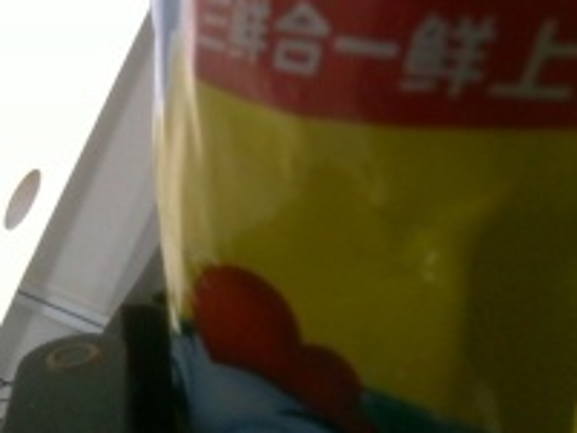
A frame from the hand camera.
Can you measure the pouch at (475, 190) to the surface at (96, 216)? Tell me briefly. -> roughly 62.3 inches
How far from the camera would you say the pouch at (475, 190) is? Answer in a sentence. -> It's roughly 2.0 inches from the lens.
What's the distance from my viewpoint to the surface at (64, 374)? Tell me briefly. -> Looks like 2.9 inches.
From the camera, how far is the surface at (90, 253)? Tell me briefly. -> 61.9 inches from the camera.
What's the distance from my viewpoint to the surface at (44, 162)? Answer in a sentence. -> I'd estimate 18.6 inches.
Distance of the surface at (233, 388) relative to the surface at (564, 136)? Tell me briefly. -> Somewhere around 1.6 inches.
